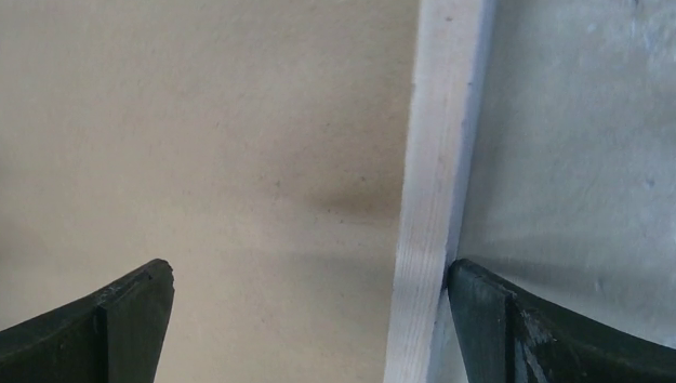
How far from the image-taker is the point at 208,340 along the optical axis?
0.729 feet

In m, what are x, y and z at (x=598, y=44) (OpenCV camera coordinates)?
(0.065, -0.037, 0.123)

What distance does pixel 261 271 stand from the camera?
19.2 centimetres

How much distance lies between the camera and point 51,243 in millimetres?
256

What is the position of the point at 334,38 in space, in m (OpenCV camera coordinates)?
(-0.001, -0.047, 0.147)

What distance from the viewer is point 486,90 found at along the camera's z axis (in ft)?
0.44

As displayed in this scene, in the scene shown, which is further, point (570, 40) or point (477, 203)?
point (477, 203)

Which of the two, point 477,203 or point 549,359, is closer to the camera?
point 549,359

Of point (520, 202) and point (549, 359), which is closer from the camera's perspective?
point (549, 359)

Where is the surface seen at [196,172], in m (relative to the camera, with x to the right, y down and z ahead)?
(-0.058, -0.008, 0.190)

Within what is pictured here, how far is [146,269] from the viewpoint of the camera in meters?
0.13

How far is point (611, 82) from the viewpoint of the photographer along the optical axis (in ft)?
0.41

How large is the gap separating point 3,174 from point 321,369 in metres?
0.21

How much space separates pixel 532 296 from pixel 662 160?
0.05 meters

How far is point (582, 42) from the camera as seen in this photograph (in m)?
0.12

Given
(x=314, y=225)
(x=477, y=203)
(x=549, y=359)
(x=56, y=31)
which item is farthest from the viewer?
(x=56, y=31)

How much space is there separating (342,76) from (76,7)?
123 millimetres

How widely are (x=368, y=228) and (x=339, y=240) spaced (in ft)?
0.04

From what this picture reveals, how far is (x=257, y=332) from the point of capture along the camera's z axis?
0.671 ft

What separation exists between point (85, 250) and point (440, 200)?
0.639 feet

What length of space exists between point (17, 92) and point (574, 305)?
25.8 cm

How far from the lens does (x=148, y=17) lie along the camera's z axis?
17.6 cm

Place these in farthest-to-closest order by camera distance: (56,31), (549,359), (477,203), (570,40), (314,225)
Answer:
(56,31) > (314,225) > (477,203) > (570,40) > (549,359)
